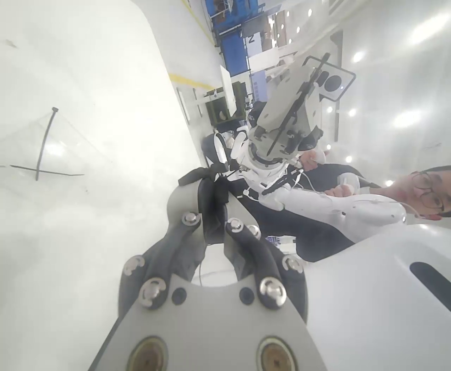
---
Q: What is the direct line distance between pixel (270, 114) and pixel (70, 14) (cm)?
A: About 43.0 centimeters
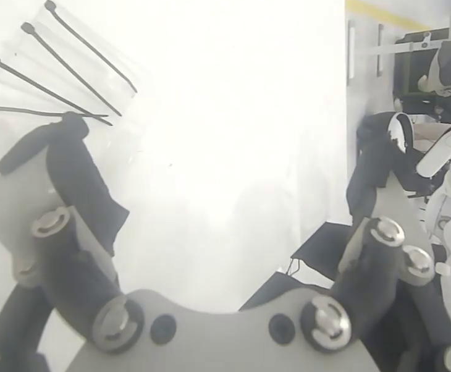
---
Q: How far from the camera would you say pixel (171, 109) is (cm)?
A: About 26.6 centimeters
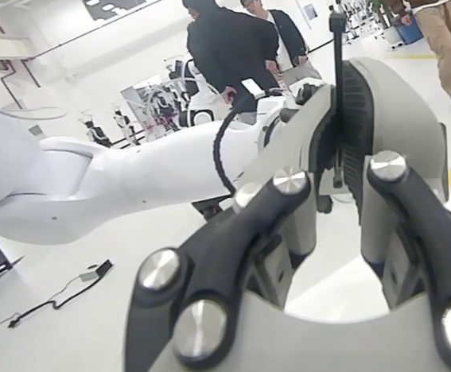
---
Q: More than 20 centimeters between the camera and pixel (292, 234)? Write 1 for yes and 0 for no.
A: 0
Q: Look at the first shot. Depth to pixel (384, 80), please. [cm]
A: About 405.5 centimeters
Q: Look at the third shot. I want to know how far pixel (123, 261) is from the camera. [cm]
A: About 369.1 centimeters
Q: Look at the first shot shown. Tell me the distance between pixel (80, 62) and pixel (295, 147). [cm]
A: About 40.8 centimeters
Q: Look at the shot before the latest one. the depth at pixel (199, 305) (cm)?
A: About 35.3 centimeters
